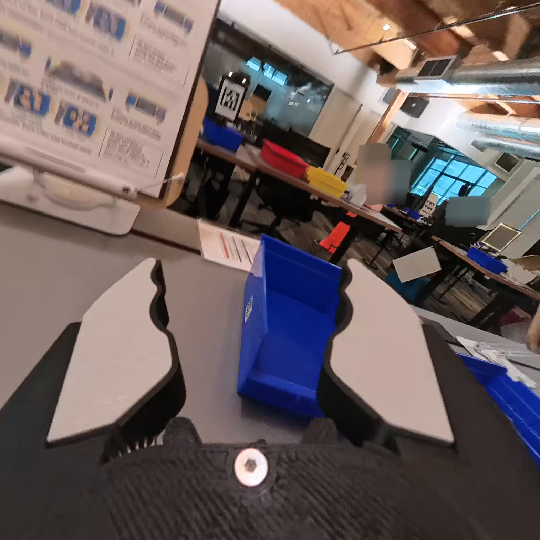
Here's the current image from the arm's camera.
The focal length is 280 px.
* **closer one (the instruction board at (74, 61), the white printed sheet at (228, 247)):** instruction board
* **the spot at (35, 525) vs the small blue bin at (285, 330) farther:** small blue bin at (285, 330)
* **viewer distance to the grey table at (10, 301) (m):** 0.280
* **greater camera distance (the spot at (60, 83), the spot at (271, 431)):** spot at (60, 83)
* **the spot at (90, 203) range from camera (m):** 0.503
